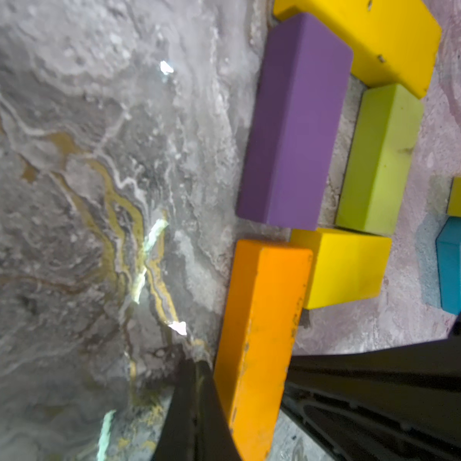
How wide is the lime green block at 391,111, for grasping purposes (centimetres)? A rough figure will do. Somewhere near 3 cm.
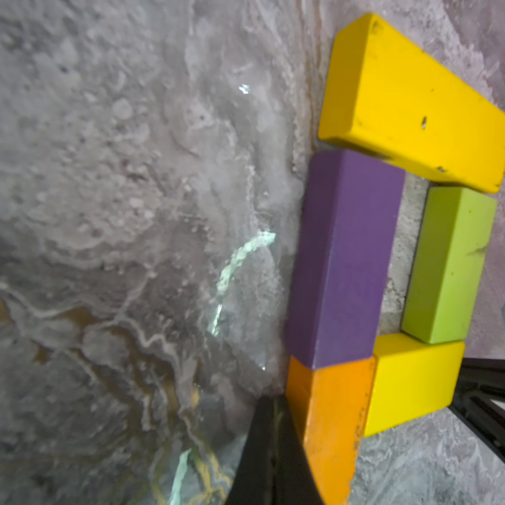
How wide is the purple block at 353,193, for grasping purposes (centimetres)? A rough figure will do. Somewhere near 3 cm.
